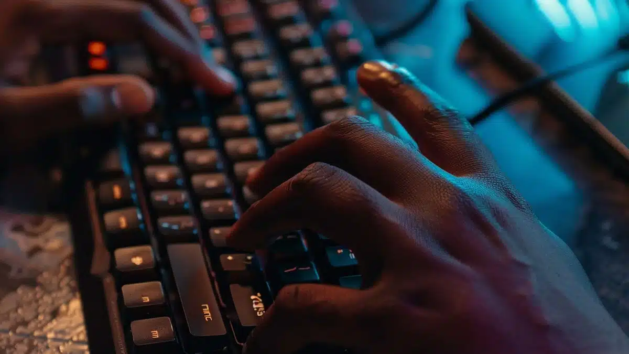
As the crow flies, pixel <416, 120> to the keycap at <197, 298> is 9.6 cm.
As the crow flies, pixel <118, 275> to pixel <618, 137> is 18.6 cm.
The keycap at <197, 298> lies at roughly 27.9 cm from the camera.
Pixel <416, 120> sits 30.4 cm from the camera.
